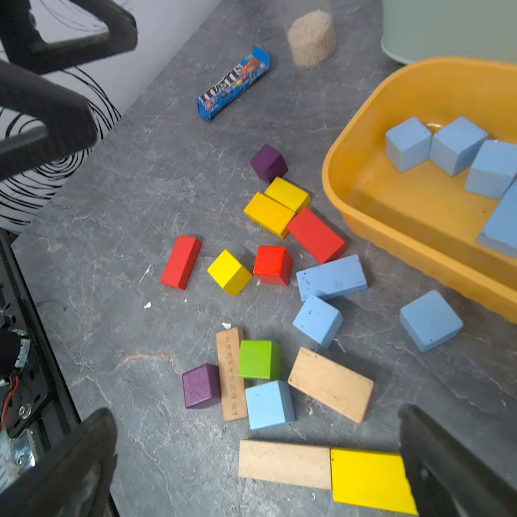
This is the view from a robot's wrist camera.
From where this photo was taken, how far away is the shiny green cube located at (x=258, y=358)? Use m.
Approximately 0.252 m.
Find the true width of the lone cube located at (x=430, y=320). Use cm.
Roughly 3.4 cm.
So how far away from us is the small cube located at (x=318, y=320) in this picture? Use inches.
Close to 9.7 in.
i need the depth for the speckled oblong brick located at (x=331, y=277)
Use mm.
It's about 271 mm away.
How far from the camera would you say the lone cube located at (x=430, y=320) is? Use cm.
About 21.4 cm from the camera.
